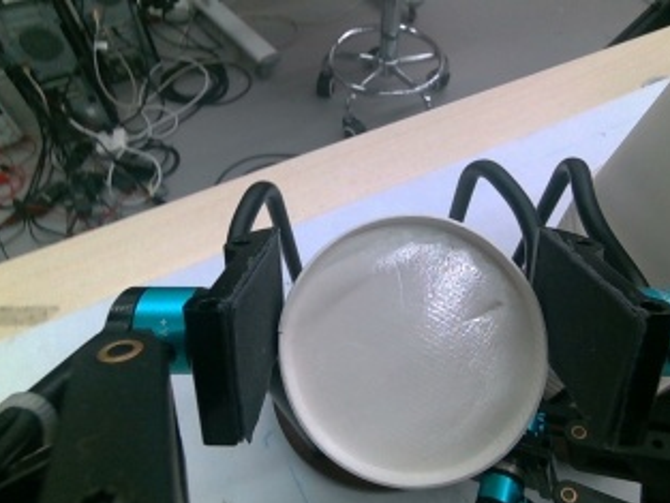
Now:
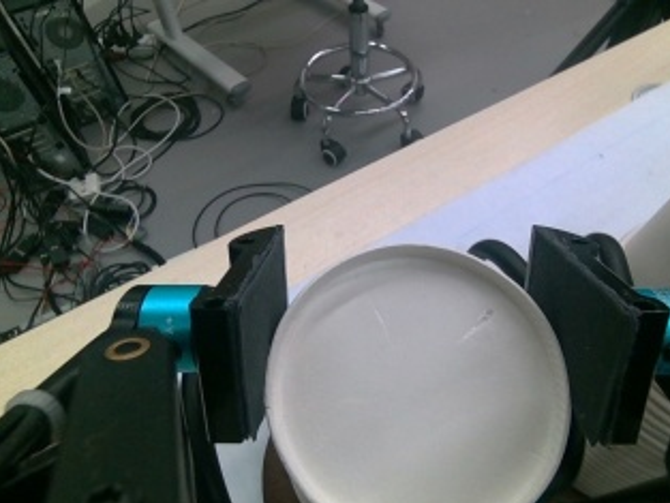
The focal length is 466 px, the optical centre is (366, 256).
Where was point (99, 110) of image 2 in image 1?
[132, 68]
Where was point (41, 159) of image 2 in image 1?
[73, 110]
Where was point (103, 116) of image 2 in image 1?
[135, 75]
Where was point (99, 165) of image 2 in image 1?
[127, 122]
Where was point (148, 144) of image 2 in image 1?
[176, 106]
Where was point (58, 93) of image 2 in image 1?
[95, 47]
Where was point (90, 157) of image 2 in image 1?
[120, 113]
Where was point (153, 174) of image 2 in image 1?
[178, 135]
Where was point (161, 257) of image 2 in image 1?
hidden
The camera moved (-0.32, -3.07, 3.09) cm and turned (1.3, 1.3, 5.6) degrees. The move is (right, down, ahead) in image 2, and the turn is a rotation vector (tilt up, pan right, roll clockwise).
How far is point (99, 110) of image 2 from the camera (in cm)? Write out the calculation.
Match in image 1: (132, 68)
Lens distortion: small
With the camera's turn undone = (132, 68) rotated by (-1.3, -1.3, -5.6) degrees = (104, 102)
Shift in y = 102 - 110 = -8 px, too small to triangulate
Depth by eye ≈ 130.2 cm
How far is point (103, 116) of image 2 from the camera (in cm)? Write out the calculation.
Match in image 1: (135, 75)
Lens distortion: small
With the camera's turn undone = (135, 75) rotated by (-1.3, -1.3, -5.6) degrees = (107, 109)
Shift in y = 109 - 116 = -7 px, too small to triangulate
Depth by eye ≈ 131.2 cm
